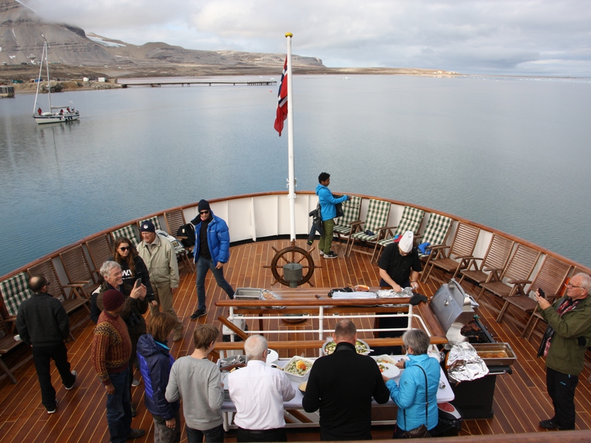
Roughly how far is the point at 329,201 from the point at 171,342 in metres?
3.32

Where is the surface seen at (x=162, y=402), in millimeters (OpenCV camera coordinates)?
(-878, 1196, 2896)

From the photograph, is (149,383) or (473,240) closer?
(149,383)

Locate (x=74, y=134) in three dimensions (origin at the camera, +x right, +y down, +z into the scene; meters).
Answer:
(-16.66, -6.56, 33.26)

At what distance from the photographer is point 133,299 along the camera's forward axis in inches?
148

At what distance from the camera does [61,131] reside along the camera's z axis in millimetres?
34163

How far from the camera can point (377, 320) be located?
470 cm

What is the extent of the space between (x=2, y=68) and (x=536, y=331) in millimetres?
78324

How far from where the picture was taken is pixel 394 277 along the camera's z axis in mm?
4485

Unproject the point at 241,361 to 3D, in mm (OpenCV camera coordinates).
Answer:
(-429, 1106, 3446)

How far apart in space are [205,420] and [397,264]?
2455 millimetres

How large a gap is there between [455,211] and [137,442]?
586 inches

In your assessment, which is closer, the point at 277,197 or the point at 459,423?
the point at 459,423

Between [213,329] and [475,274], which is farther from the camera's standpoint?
[475,274]

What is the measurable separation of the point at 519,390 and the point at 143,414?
3636 millimetres

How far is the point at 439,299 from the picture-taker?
4030 mm

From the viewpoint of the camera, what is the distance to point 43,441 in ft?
12.2

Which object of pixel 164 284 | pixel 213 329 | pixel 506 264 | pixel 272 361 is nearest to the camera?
pixel 213 329

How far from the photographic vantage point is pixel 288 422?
344 cm

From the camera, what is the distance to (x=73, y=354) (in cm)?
497

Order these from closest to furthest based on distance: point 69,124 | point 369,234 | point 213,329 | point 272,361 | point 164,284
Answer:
point 213,329 → point 272,361 → point 164,284 → point 369,234 → point 69,124

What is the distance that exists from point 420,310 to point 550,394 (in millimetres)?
1284

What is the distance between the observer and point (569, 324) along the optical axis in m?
3.34
